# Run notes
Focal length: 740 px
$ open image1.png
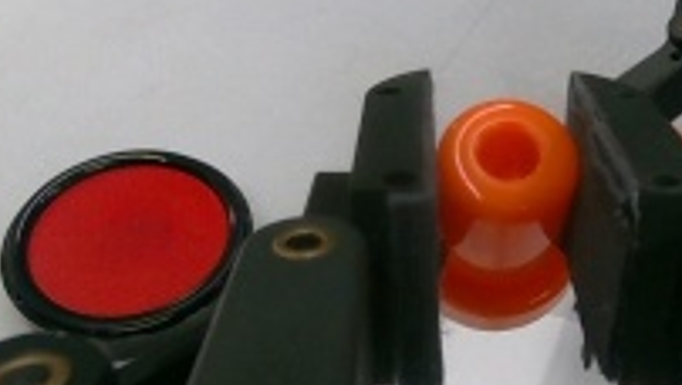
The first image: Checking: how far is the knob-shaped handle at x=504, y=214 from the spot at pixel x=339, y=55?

Around 8.5 inches

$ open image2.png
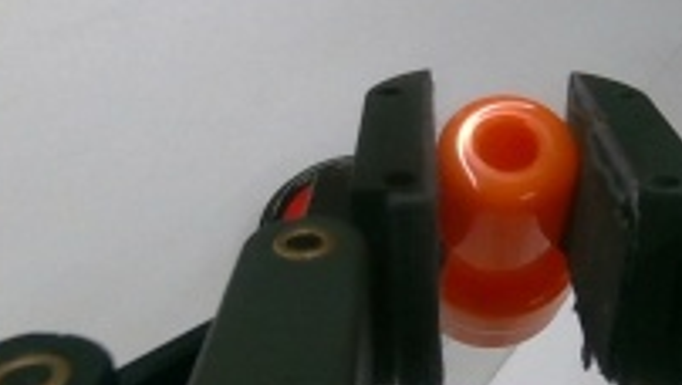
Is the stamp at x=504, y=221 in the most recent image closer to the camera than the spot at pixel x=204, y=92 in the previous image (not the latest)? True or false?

True

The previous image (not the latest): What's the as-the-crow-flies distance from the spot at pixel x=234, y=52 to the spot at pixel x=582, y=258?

Around 9.0 inches

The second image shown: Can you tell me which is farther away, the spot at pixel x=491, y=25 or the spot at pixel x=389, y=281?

The spot at pixel x=491, y=25

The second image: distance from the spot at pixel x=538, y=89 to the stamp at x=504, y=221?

Around 8.8 inches

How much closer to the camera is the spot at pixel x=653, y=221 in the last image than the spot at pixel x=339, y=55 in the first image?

8.8 inches

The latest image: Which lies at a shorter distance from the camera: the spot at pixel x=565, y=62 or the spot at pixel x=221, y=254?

The spot at pixel x=221, y=254

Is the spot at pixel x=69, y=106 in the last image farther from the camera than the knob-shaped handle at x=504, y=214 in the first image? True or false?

True

